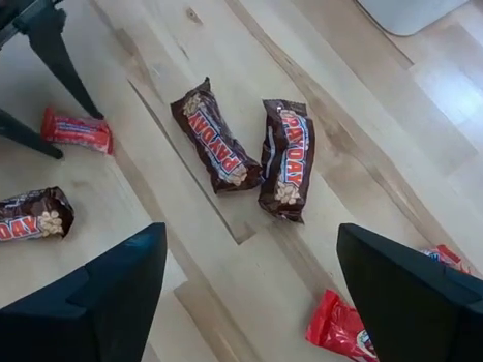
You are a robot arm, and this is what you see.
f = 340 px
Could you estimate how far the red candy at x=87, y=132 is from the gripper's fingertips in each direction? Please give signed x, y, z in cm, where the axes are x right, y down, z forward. (-12.1, -6.1, 14.9)
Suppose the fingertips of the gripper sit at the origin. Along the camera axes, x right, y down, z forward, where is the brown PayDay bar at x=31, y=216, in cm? (-14.3, 0.1, 11.3)
